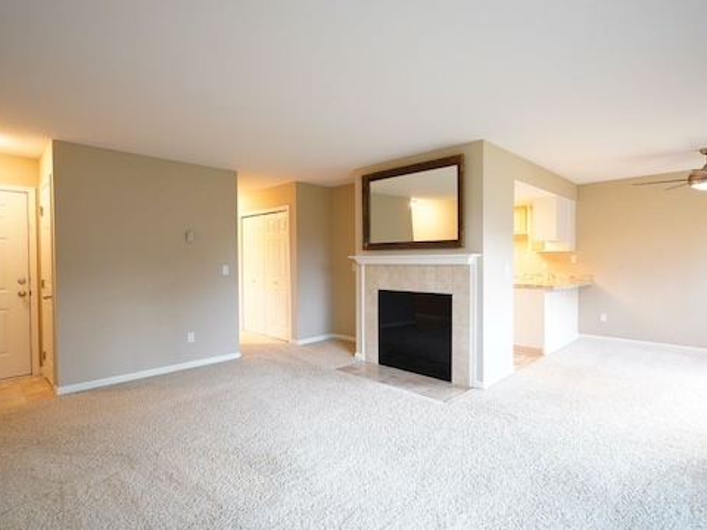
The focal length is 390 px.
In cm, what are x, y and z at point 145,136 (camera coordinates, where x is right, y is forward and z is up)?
(-196, 377, 122)

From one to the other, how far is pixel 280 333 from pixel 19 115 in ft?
13.7

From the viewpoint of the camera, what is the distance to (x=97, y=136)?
3.76m

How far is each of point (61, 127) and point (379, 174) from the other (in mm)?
3129

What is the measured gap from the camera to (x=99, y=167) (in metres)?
4.13

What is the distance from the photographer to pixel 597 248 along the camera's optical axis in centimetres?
597

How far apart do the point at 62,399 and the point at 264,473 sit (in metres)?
2.54

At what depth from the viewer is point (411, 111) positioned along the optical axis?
3109 mm

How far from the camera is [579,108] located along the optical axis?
9.77ft

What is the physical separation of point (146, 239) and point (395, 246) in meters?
2.82

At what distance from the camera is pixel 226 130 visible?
360 centimetres

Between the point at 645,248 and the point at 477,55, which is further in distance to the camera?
the point at 645,248

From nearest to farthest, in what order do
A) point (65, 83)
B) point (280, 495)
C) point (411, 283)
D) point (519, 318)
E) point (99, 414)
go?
point (280, 495) → point (65, 83) → point (99, 414) → point (411, 283) → point (519, 318)

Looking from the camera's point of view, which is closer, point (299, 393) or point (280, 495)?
point (280, 495)

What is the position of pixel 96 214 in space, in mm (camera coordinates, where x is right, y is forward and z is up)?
(-2623, 4111, 523)

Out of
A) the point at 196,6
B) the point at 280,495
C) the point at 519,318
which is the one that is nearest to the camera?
the point at 196,6

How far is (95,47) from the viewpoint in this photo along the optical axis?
7.23ft

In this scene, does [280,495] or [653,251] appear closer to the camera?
[280,495]

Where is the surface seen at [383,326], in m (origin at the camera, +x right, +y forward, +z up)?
(0.39, 4.90, -0.77)

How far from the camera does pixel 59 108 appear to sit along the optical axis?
3085 millimetres

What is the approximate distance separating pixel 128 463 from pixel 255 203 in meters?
4.82

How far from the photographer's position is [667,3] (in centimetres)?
174

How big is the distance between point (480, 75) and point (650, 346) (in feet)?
16.9
